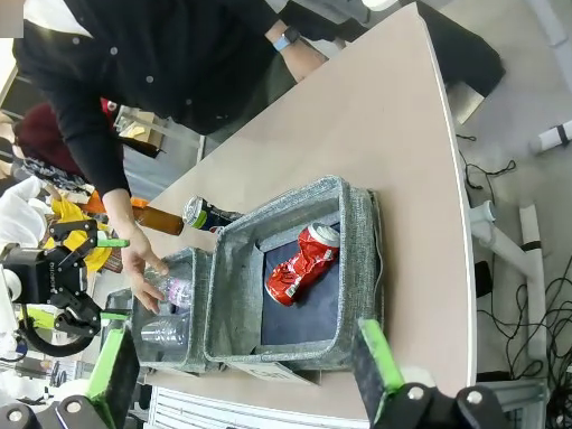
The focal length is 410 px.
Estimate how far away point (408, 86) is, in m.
0.507
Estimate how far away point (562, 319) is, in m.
0.796
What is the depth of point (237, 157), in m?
0.895
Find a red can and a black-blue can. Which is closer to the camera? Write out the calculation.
Red can: at (299, 266), depth: about 54.8 cm
Black-blue can: at (202, 213), depth: about 68.8 cm
Compare the depths: 54.8 < 68.8
Closer: red can
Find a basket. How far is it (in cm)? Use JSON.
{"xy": [299, 192], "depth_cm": 53.0}
